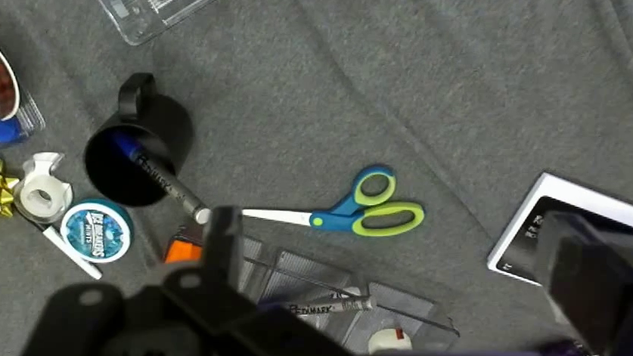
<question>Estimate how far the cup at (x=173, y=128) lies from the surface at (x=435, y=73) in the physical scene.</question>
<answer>256 mm</answer>
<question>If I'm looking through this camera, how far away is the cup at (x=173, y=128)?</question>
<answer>494 mm</answer>
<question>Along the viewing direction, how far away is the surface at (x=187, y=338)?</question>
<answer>109 mm</answer>
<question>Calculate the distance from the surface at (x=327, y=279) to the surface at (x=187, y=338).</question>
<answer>551 mm</answer>
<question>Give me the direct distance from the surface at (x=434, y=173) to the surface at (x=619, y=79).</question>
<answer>193 mm</answer>
